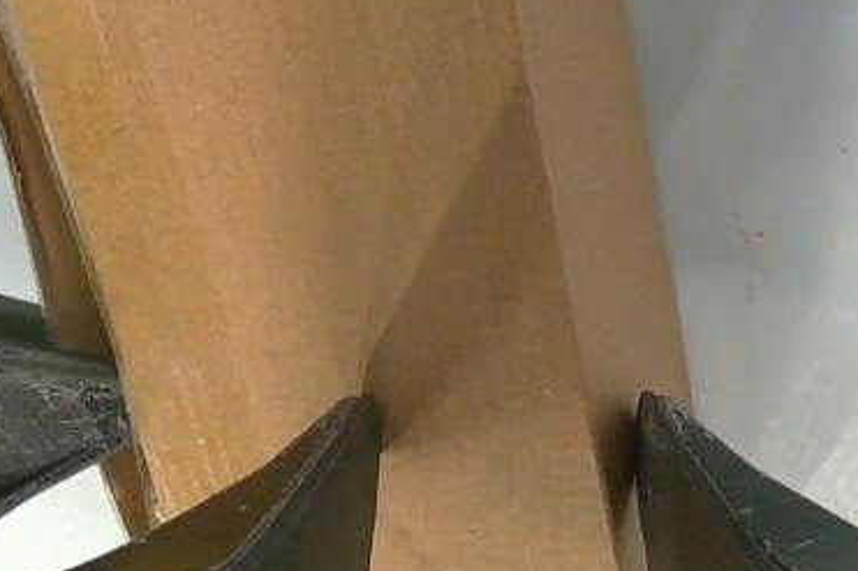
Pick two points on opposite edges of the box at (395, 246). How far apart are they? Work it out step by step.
Physical size ≈ 11.8 cm
Opposite edges: (46, 307), (654, 201)
Size in pixels = √((654 - 46)² + (307 - 201)²) = 617 px
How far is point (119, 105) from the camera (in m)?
0.153
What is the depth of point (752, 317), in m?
0.172
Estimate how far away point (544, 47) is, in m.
0.135
